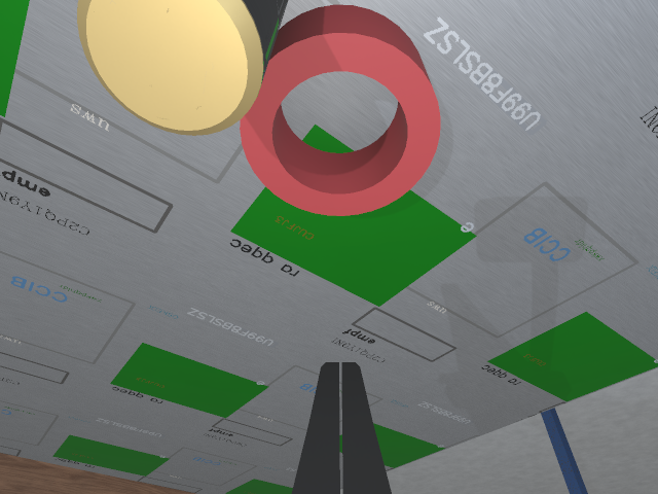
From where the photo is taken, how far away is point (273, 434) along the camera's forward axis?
645 millimetres

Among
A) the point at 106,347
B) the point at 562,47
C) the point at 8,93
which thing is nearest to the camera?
the point at 562,47

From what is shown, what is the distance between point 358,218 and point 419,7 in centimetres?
15.5

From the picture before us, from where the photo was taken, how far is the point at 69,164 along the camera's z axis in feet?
0.99

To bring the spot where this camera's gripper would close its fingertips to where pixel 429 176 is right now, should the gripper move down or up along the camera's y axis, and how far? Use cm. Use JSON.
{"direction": "up", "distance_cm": 8.6}

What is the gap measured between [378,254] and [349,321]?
0.10 metres

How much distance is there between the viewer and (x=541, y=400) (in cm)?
55.3

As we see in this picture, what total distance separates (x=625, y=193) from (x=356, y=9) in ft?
0.81

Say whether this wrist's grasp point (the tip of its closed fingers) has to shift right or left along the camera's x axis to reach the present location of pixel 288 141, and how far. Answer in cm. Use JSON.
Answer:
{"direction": "left", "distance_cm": 3.0}

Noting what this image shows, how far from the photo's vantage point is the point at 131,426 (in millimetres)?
631

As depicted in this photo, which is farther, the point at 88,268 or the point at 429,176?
the point at 88,268

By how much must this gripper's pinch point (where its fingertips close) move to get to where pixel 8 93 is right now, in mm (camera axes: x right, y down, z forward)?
(-210, -133, 148)

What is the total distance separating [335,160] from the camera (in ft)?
0.94

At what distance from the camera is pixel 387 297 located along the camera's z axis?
40.5 centimetres

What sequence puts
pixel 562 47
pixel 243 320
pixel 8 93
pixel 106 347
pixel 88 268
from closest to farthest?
pixel 562 47 → pixel 8 93 → pixel 88 268 → pixel 243 320 → pixel 106 347

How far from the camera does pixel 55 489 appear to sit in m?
1.02

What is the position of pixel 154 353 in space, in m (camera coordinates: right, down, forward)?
(-0.205, 0.125, 0.483)

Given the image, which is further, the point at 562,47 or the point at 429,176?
the point at 429,176

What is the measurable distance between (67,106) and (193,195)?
0.10 metres

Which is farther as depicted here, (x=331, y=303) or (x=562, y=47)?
(x=331, y=303)

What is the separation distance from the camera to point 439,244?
13.93 inches

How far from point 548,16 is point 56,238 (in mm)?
398

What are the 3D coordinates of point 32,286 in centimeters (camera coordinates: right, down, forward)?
(-28.9, 3.9, 40.1)

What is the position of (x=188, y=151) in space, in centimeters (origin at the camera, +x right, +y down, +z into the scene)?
(-10.0, -6.8, 29.4)

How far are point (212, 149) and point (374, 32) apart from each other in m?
0.14

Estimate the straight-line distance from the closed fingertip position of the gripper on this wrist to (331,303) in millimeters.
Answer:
295

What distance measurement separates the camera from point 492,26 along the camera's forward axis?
23.4cm
